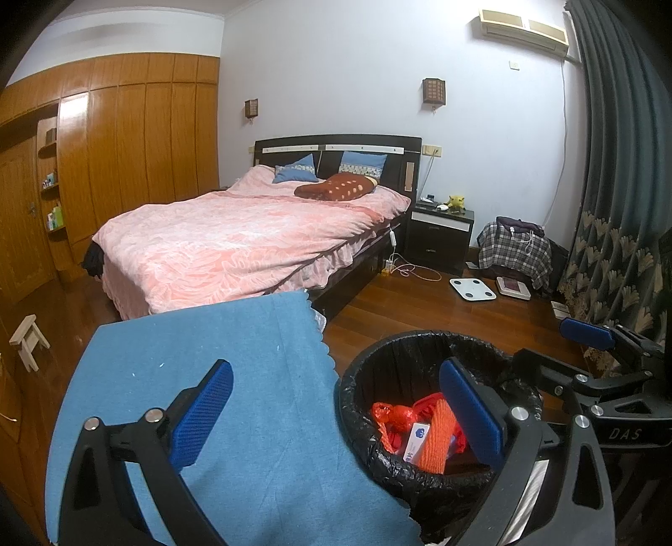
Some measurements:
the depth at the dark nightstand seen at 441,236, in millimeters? The camera is 1776 millimeters from the dark nightstand seen at 441,236.
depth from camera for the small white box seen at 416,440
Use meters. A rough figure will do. 0.36 meters.
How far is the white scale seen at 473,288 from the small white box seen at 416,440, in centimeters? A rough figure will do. 156 centimeters or so.
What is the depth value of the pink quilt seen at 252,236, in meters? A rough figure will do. That's 0.96 meters.
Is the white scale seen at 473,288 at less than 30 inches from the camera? no
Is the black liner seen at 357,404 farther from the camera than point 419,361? no
